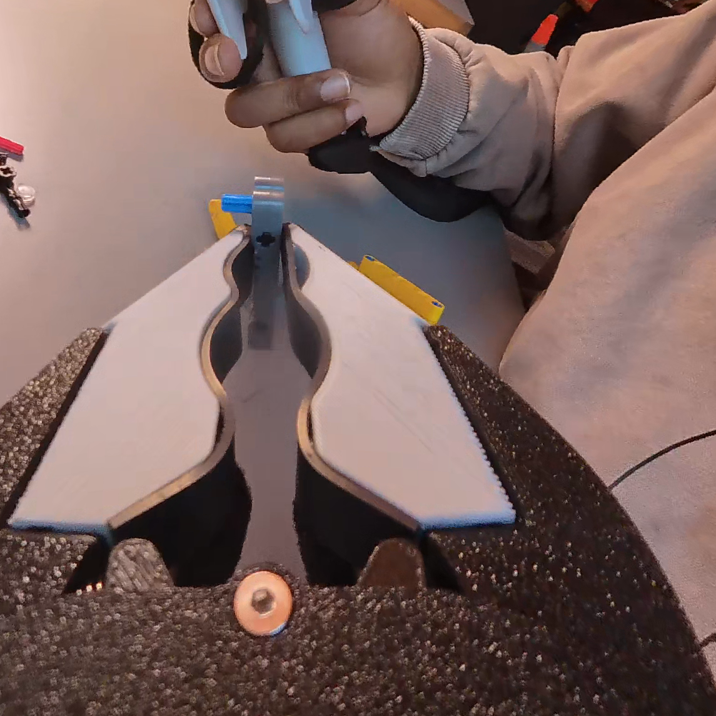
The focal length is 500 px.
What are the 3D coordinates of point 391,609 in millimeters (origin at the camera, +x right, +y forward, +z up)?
(2, 57, -25)

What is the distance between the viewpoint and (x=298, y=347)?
0.384 feet

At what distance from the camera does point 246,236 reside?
12.1 cm

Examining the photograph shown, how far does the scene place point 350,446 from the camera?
0.077 m

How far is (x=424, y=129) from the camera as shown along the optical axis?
31.5cm

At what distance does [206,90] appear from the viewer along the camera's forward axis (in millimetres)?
307

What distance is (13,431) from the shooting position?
70 millimetres

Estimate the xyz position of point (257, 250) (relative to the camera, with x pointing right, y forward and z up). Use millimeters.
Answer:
(-28, 129, 30)

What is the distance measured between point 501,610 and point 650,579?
1.9cm

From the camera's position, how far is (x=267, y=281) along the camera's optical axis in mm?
138

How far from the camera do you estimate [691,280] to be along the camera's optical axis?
252 millimetres

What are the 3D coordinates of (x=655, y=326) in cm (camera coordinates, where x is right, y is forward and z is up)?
(13.1, 25.7, 1.9)

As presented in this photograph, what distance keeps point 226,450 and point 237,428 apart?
126 millimetres

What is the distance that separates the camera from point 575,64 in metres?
0.400
